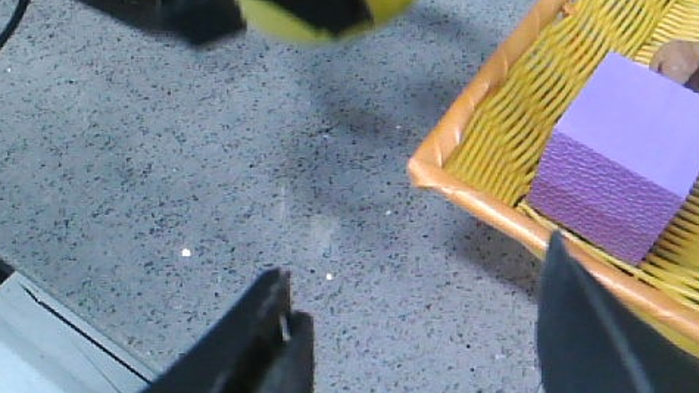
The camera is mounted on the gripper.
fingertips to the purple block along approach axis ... 0.183 metres.
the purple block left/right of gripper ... Right.
